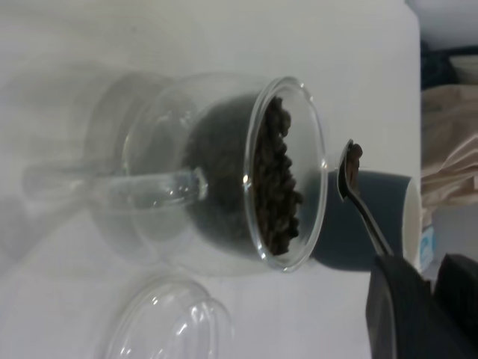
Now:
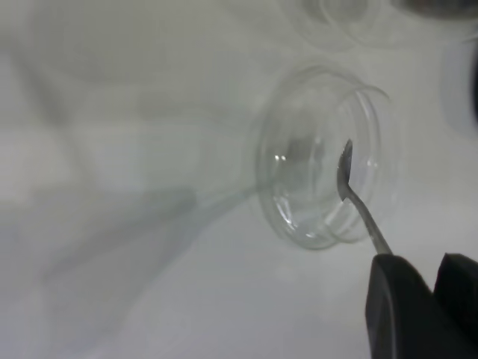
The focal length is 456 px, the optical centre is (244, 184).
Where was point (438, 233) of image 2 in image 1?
out of view
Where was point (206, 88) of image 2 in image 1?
[38, 347]
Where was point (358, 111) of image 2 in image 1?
[197, 297]
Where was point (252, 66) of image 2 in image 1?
[86, 306]
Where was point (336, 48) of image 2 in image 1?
[170, 254]
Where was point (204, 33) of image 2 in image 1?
[33, 300]
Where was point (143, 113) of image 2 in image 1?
out of view
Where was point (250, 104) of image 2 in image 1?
[86, 340]
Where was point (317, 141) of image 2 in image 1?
[159, 342]
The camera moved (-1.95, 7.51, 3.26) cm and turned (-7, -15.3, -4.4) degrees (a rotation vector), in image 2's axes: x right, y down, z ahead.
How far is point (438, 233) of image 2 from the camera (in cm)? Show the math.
Same point in image 1: out of view, so can't triangulate
Depth ≈ 35.3 cm
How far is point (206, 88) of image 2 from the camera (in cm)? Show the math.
Same point in image 1: (38, 347)
Lens distortion: small
With the camera's turn undone = (38, 347) rotated by (7, 15.3, 4.4) degrees = (167, 266)
Shift in y = 266 - 88 = 178 px
Pixels from centre = 266 - 184 = 82 px
Depth = (focal length × move down - pixels from centre × move ahead) / shift = (456 × 7.51 - 82 × 3.26) / 178 = (3424.56 - 267.32) / 178 = 3157.24 / 178 = 17.7 cm
